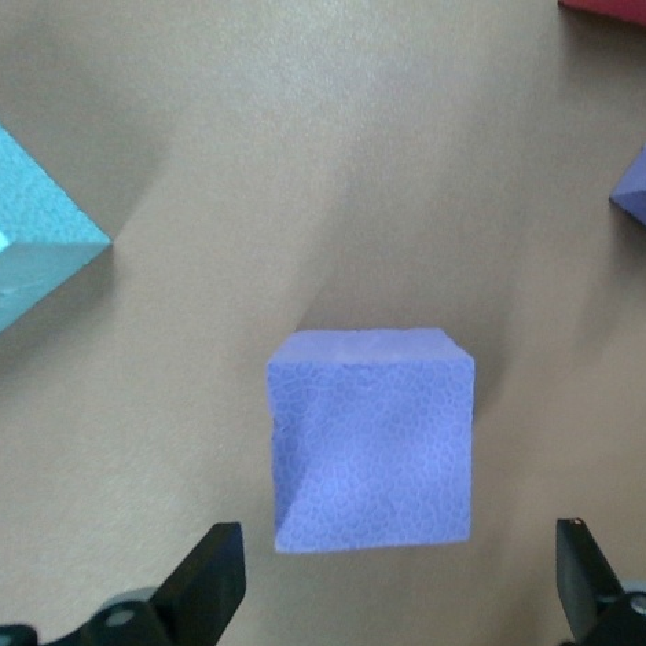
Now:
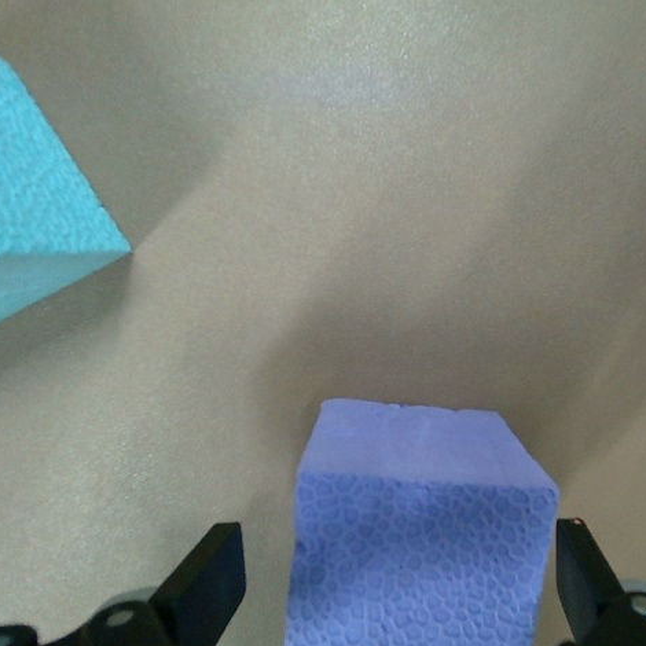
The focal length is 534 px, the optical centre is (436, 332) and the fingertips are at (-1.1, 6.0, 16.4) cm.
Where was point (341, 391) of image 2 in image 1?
[306, 326]
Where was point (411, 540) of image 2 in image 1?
[361, 409]
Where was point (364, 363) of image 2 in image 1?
[321, 302]
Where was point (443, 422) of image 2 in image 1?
[390, 336]
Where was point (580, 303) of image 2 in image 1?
[492, 222]
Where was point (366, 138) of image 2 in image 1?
[285, 115]
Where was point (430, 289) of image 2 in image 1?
[363, 232]
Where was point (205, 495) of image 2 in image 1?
[211, 437]
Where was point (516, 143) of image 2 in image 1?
[411, 98]
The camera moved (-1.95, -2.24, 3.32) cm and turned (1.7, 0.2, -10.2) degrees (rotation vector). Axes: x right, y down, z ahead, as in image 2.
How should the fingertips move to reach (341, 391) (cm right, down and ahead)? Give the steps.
In image 1: (306, 326)
Lens distortion: small
Without the rotation = (306, 326) rotated by (-1.7, -0.2, 10.2) degrees = (306, 319)
Parallax in y = 319 - 391 = -72 px
Pixels from centre = 319 - 332 = -13 px
Depth = (focal length * move down - pixels from centre * move ahead) / parallax = (534 * (-2.24) - (-13) * 3.32) / (-72) = (-1196.16 - (-43.16)) / (-72) = -1153 / (-72) = 16.0 cm
Right of the camera = (x - centre x) * depth / focal length = (341 - 436) * 16.0 / 534 = -2.8 cm
Down from the camera = (y - centre y) * depth / focal length = (391 - 332) * 16.0 / 534 = 1.8 cm
From the fingertips = (right, down, depth) - fingertips = (-2.8, 1.8, 16.0) - (-1.1, 6.0, 16.4) = (-1.7, -4.2, -0.4) cm
Between the fingers? no
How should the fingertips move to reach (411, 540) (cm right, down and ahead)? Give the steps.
In image 1: (361, 409)
Lens distortion: small
Without the rotation = (361, 409) rotated by (-1.7, -0.2, 10.2) degrees = (345, 410)
Parallax in y = 410 - 540 = -130 px
Pixels from centre = 410 - 332 = 78 px
Depth = (focal length * move down - pixels from centre * move ahead) / parallax = (534 * (-2.24) - 78 * 3.32) / (-130) = (-1196.16 - 258.96) / (-130) = -1455.12 / (-130) = 11.2 cm
Right of the camera = (x - centre x) * depth / focal length = (411 - 436) * 11.2 / 534 = -0.5 cm
Down from the camera = (y - centre y) * depth / focal length = (540 - 332) * 11.2 / 534 = 4.4 cm
From the fingertips = (right, down, depth) - fingertips = (-0.5, 4.4, 11.2) - (-1.1, 6.0, 16.4) = (0.6, -1.6, -5.2) cm
Between the fingers? no
